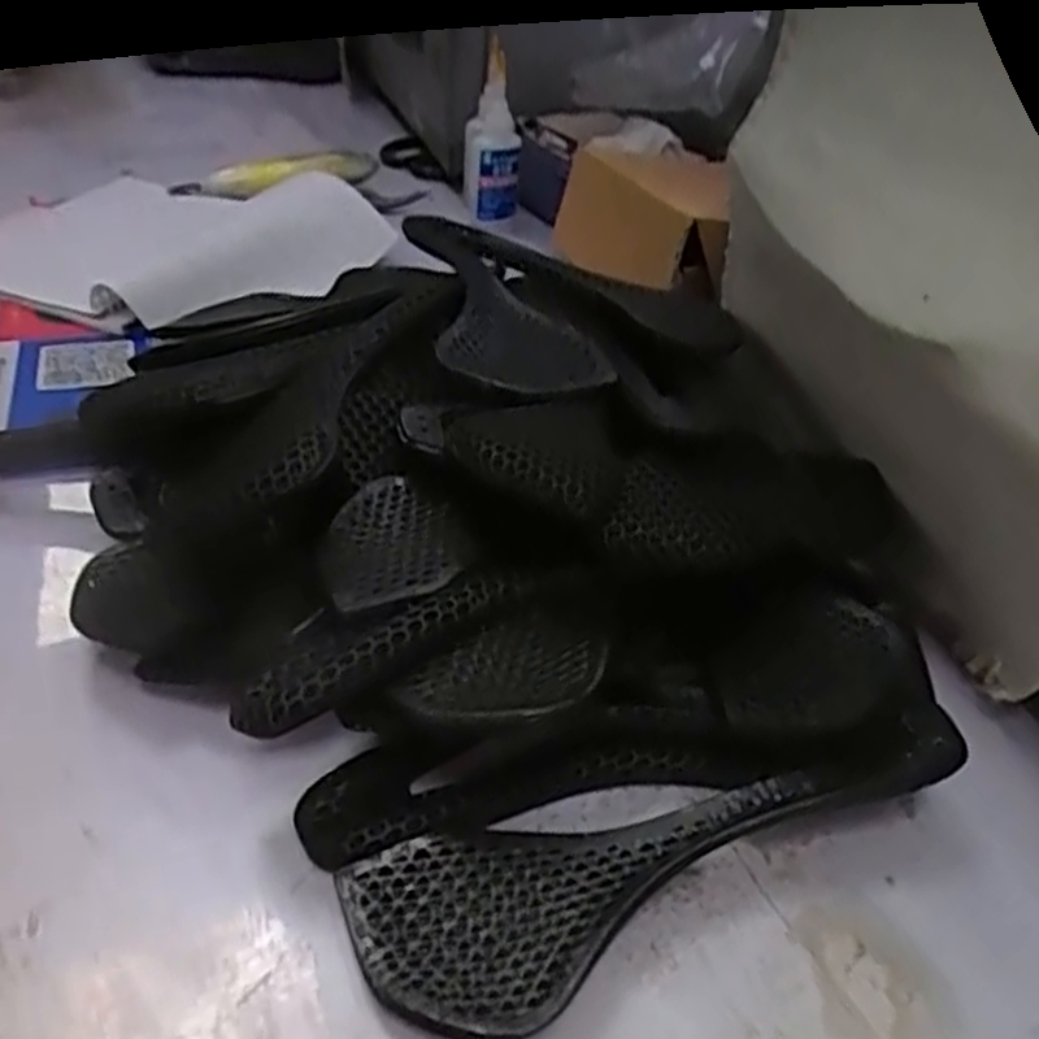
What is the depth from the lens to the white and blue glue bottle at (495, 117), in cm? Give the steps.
Edge pixels: (493, 30), (485, 223)
Physical span parallel to the image plane ≈ 15.5 cm
Apparent span = √((493 − 485)² + (223 − 30)²) = 193 px
Focal length ≈ 970 px
Depth = focal length × physical span / apparent span = 970 × 15.5 / 193 = 77.9 cm
